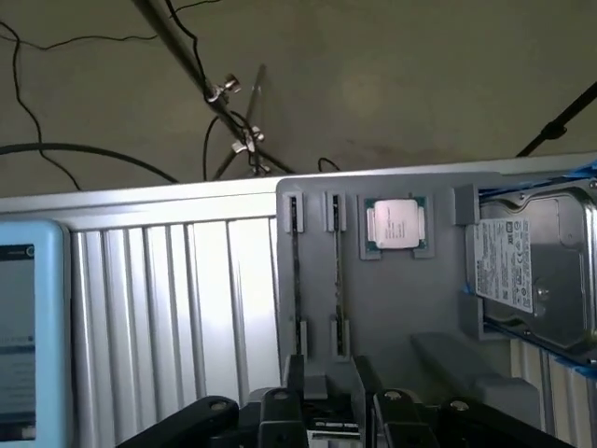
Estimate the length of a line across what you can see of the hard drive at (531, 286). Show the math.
Real span ≈ 9.9 cm
Opposite edges: (531, 189), (531, 342)
Apparent span = 342 - 189 = 153 px
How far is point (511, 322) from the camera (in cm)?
25.7
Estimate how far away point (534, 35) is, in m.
1.222
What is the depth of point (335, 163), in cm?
120.7
